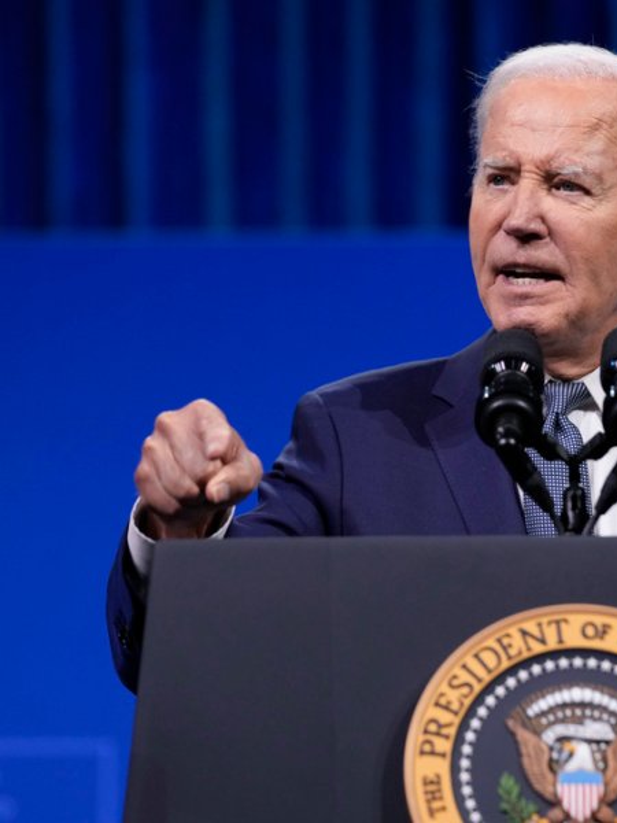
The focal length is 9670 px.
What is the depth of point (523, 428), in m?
6.191
